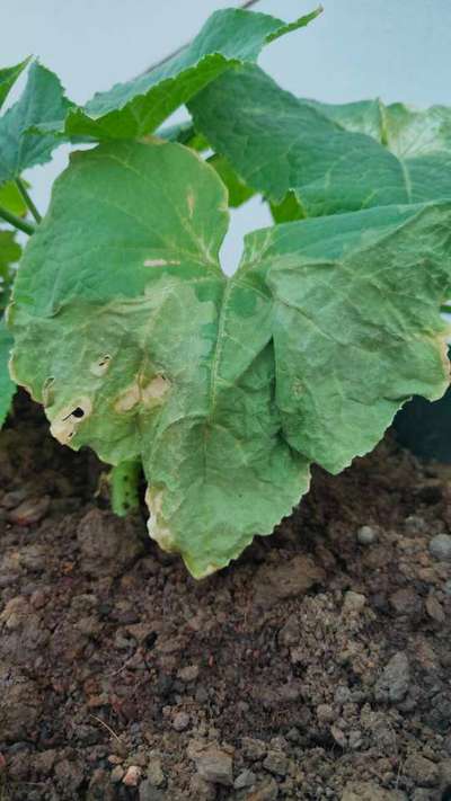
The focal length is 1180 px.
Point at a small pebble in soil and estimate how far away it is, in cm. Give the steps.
Pixel: (394, 679)
Endpoints: (385, 702), (404, 652)
Span in pixels = sqrt((404 - 385)^2 + (702 - 652)^2) = 53 px
Physical span: about 2.2 cm
Depth = focal length * physical span / span in pixels = 1180 * 2.2 / 53 = 49.0 cm
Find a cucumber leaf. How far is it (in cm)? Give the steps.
Pixel: (178, 76)
Endpoints: (70, 136), (318, 10)
Span in pixels = sqrt((318 - 70)^2 + (136 - 10)^2) = 278 px
Physical span: about 11.7 cm
Depth = focal length * physical span / span in pixels = 1180 * 11.7 / 278 = 49.7 cm
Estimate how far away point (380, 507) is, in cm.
58.2
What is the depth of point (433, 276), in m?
0.466
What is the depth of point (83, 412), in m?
0.477
